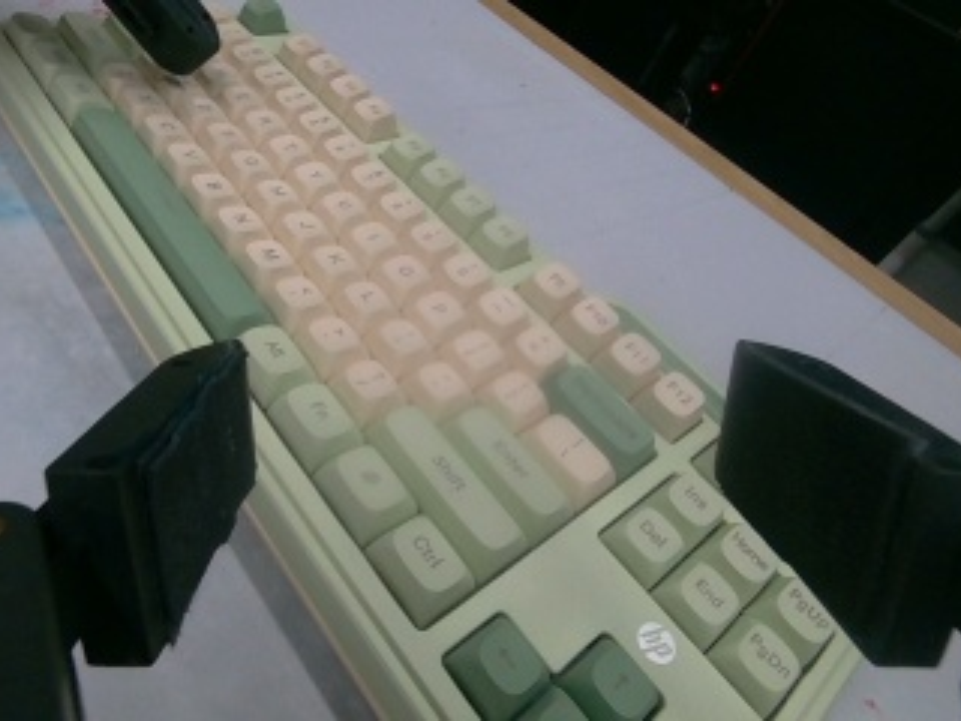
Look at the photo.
distance the keyboard at (536, 575) to the green space bar at (211, 283) = 4.8 in
the Ctrl key at (418, 566) est. width = 0.7 in
the keyboard depth = 6.5 in
